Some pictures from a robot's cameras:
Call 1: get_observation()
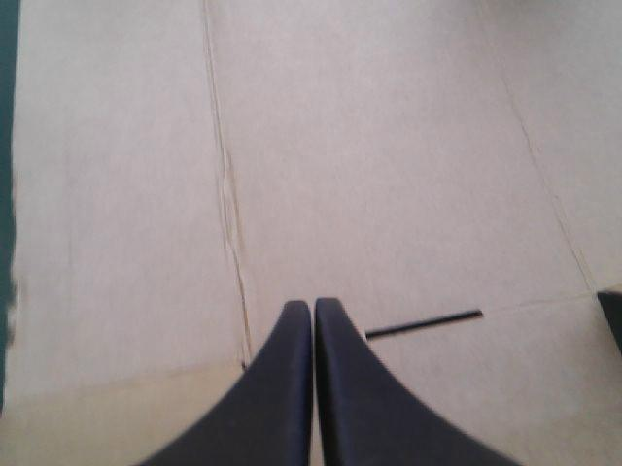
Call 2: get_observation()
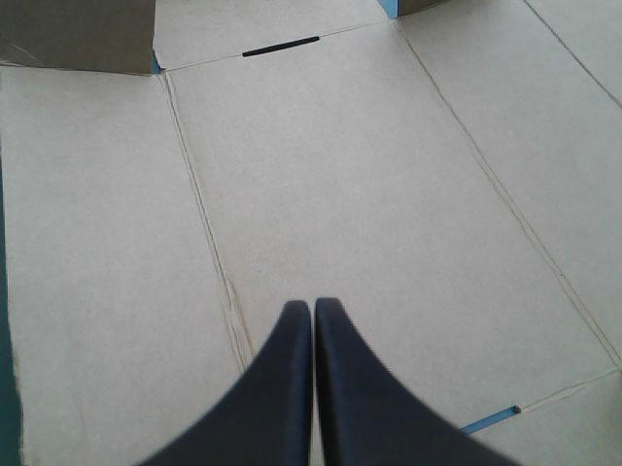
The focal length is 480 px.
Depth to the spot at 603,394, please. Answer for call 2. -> about 29.7 centimetres
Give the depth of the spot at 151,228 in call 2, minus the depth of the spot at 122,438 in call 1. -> 11.7 centimetres
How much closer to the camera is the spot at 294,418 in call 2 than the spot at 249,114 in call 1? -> 25.5 centimetres
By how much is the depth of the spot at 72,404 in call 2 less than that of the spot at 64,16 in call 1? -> 8.0 centimetres
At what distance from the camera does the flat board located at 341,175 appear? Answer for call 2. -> about 37.4 centimetres
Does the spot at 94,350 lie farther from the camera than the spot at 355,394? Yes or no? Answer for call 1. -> yes
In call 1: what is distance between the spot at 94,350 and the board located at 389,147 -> about 20.8 centimetres
